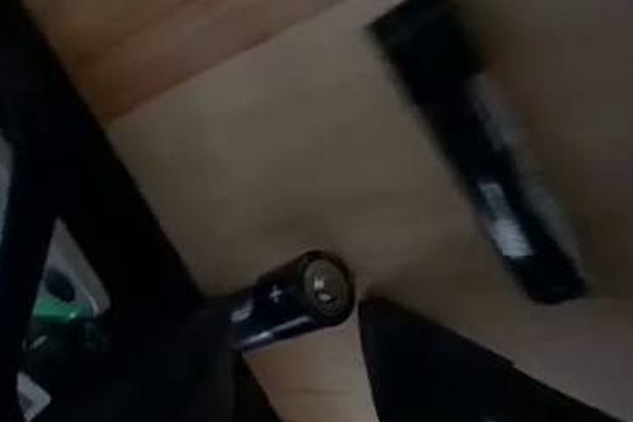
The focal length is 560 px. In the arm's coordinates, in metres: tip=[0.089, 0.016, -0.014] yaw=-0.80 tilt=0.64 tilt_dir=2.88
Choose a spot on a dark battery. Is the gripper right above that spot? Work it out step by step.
Dark battery: at (283, 297)
Spot straight below the gripper: (297, 323)
Offset right in the image ≈ -0.001 m
Offset up in the image ≈ 0.011 m
Image right, in the arm's axes = (cos(yaw), sin(yaw)) = (cos(-0.80), sin(-0.80)) = (0.697, -0.717)
Image up, in the arm's axes = (-sin(yaw), cos(yaw)) = (0.717, 0.697)
Move = offset right × image right + offset up × image up = -0.001 × (0.697, -0.717) + 0.011 × (0.717, 0.697) = (0.007, 0.008) m
New position = tip + move = (0.089, 0.016) + (0.007, 0.008) = (0.096, 0.024) m
Length of the move = √(0.007² + 0.008²) = 0.011 m
Lined up (within 0.02 m)? 0.011 < 0.02, so yes
